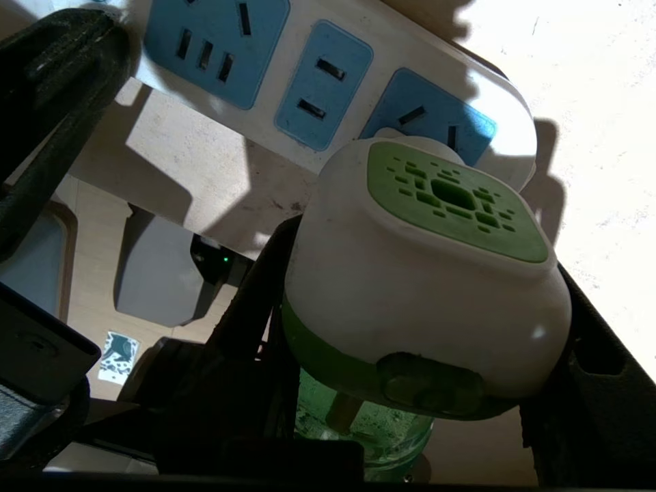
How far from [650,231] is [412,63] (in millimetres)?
113

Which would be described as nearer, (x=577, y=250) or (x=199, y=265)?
(x=577, y=250)

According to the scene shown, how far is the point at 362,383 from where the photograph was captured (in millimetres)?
80

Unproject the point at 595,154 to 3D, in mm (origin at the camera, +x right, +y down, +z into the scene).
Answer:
(95, -33, 149)

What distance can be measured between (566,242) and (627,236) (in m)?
0.022

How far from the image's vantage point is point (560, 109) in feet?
0.474

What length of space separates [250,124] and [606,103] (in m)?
0.121

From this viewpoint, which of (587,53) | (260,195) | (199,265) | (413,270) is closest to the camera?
(413,270)

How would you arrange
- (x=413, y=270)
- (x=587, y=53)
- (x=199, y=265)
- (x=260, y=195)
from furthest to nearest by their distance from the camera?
(x=199, y=265) > (x=260, y=195) > (x=587, y=53) > (x=413, y=270)

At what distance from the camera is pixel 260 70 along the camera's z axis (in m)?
0.146

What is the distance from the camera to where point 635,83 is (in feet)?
0.441

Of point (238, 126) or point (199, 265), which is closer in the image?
point (238, 126)

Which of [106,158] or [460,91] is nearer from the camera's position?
[460,91]

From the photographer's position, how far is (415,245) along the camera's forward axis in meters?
0.077

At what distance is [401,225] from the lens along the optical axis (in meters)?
0.079

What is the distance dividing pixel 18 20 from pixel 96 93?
57mm

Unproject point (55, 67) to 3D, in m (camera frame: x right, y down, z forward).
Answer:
(-0.073, -0.048, 0.124)

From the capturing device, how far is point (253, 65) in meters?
0.146

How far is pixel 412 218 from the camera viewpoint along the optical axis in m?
0.081

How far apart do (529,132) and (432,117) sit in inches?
1.30

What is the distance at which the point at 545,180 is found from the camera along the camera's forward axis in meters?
0.159

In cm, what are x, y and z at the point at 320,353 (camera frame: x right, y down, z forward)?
(-0.1, 2.0, 8.3)
